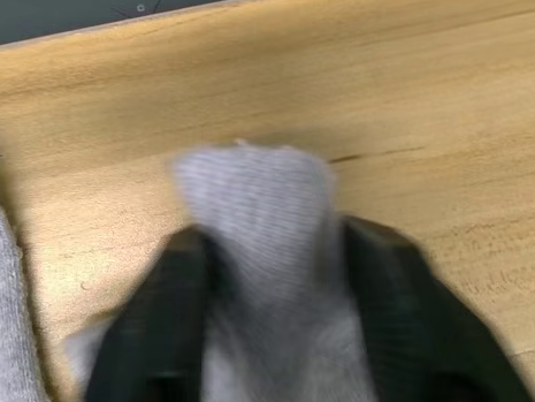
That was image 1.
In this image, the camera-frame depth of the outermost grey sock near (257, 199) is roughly 0.085 m.
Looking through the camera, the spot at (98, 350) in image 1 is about 0.065 m away.
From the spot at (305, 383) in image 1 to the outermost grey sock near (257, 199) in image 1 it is 0.039 m.
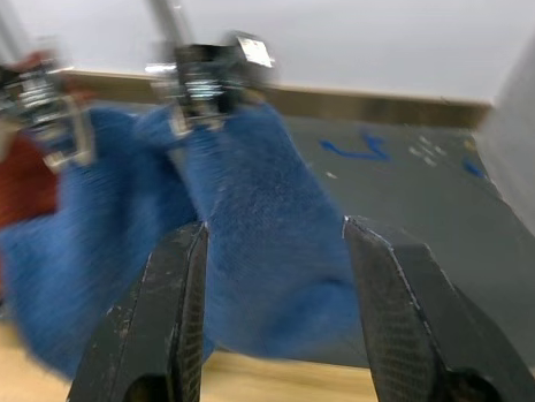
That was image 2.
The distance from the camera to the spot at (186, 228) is 0.094 m.
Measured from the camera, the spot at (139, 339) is 0.063 m away.
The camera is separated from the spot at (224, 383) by 0.273 m.
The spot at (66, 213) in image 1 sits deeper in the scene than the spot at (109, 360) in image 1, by 0.043 m.
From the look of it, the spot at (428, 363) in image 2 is 0.064 m from the camera.
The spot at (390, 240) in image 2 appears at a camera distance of 0.083 m.
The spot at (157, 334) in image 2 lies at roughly 0.064 m from the camera.
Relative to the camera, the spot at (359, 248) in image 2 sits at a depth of 0.097 m.
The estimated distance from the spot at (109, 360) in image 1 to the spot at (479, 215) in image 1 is 0.102 m.
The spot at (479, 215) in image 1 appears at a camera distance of 0.124 m.
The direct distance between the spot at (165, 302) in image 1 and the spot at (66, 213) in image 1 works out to 0.051 m.
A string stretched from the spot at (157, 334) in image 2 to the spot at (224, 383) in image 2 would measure 0.228 m.
